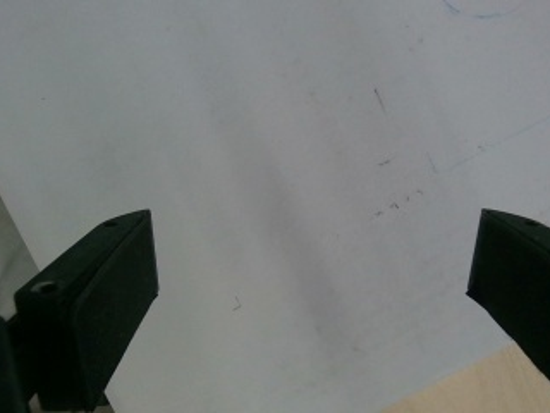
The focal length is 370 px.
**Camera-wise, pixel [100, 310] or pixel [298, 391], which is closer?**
Pixel [100, 310].

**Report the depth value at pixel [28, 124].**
About 22.5 centimetres.

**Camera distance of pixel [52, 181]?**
About 22.6 centimetres.

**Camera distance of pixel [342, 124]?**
About 23.0 centimetres.

